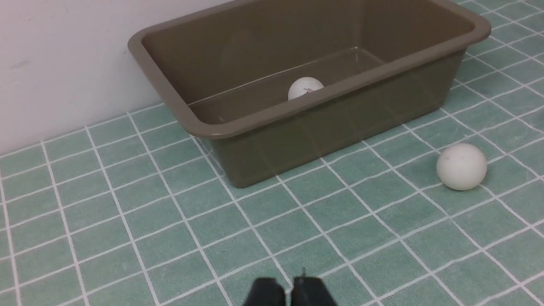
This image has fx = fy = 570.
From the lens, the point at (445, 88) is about twenty-three inches away.
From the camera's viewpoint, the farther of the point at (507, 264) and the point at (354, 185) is the point at (354, 185).
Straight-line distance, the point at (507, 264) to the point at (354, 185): six inches.
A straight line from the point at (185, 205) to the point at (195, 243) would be two inches long.
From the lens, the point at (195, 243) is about nineteen inches away.
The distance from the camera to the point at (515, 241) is eighteen inches.
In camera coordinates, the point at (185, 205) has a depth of twenty-one inches.
